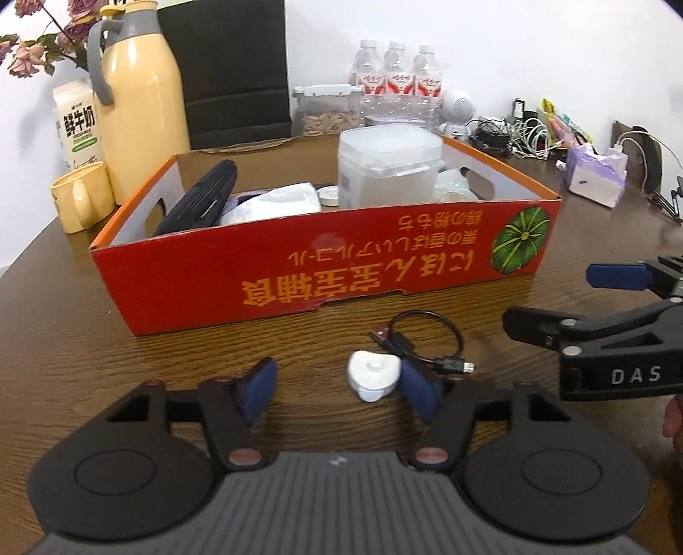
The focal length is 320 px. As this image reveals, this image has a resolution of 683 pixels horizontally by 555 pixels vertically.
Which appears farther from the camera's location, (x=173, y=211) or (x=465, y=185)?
(x=465, y=185)

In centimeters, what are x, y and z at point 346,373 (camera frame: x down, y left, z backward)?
(4.7, -0.4, -16.7)

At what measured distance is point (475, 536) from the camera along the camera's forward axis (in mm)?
36

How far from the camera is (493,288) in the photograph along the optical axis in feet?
0.730

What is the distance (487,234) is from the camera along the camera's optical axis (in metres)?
0.196

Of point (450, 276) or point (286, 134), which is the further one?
point (286, 134)

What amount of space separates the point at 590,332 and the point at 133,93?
50.0 cm

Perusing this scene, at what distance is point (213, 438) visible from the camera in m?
0.066

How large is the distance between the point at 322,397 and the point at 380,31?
0.681 m

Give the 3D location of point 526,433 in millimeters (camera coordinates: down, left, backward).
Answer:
(35, -45, -61)

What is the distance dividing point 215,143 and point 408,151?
0.439 meters

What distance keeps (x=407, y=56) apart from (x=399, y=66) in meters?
0.039

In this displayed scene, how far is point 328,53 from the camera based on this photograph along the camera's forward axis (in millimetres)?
516

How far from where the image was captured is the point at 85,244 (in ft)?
0.984

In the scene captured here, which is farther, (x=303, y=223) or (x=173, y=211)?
(x=173, y=211)

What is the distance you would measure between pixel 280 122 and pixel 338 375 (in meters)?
0.468

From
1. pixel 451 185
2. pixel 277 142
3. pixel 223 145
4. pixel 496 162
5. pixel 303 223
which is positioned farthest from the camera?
pixel 223 145

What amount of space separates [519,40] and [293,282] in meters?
0.841

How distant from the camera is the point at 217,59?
1.329 ft

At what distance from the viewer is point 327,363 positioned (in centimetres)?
17.3

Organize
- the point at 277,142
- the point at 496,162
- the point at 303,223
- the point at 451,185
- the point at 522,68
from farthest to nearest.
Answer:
the point at 522,68
the point at 277,142
the point at 496,162
the point at 451,185
the point at 303,223

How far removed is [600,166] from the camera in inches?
14.67

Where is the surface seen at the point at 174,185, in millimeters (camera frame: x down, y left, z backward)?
(-110, 181, -304)
